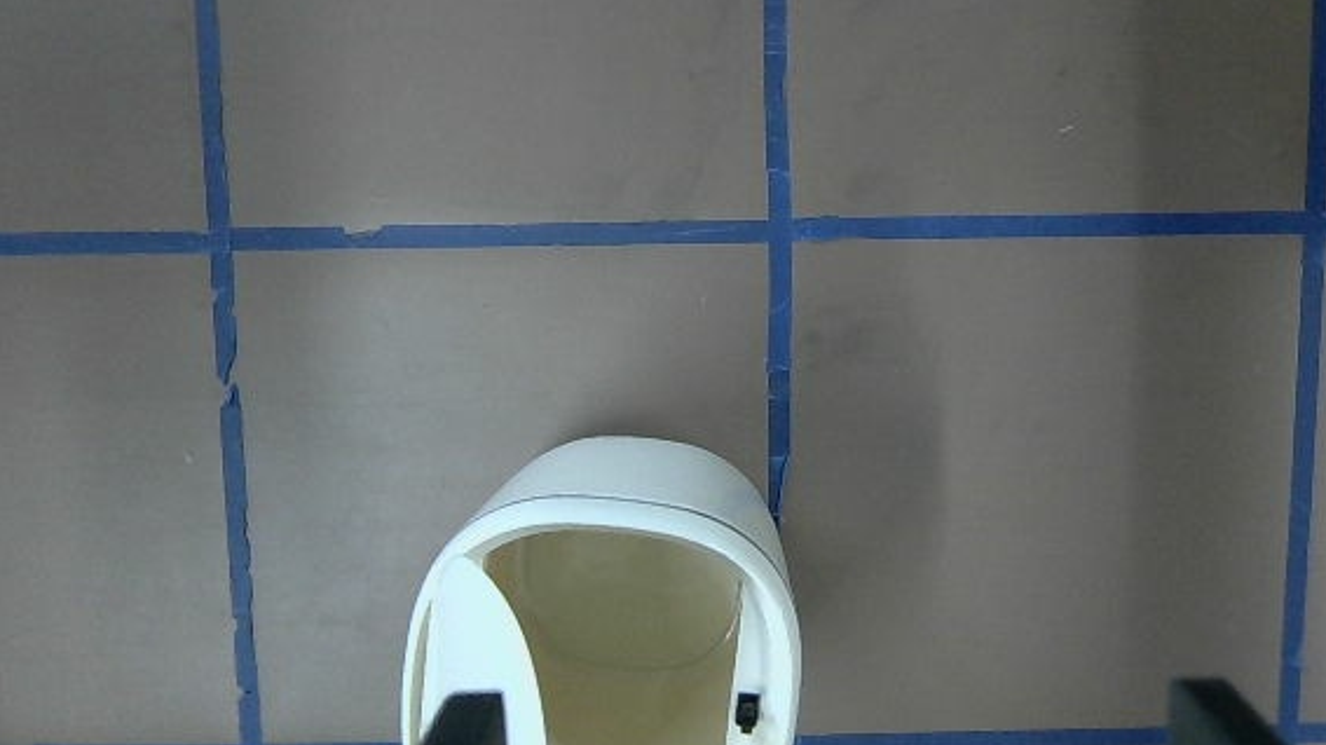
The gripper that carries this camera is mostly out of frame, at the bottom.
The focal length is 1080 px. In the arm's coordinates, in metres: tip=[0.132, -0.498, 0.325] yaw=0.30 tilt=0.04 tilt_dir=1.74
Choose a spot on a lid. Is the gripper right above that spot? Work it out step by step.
Lid: at (476, 645)
Going straight down, the gripper lands at: (777, 407)
Offset right in the image ≈ -0.095 m
Offset up in the image ≈ -0.048 m
Image right, in the arm's axes = (cos(yaw), sin(yaw)) = (cos(0.30), sin(0.30)) = (0.955, 0.296)
Image up, in the arm's axes = (-sin(yaw), cos(yaw)) = (-0.296, 0.955)
Move = offset right · image right + offset up · image up = -0.095 · (0.955, 0.296) + (-0.048) · (-0.296, 0.955) = (-0.077, -0.074) m
Target = tip + move = (0.132, -0.498) + (-0.077, -0.074) = (0.055, -0.572) m
Length of the move = √((-0.077)² + (-0.074)²) = 0.107 m
Lined up (within 0.02 m)? 0.107 ≥ 0.02, so no
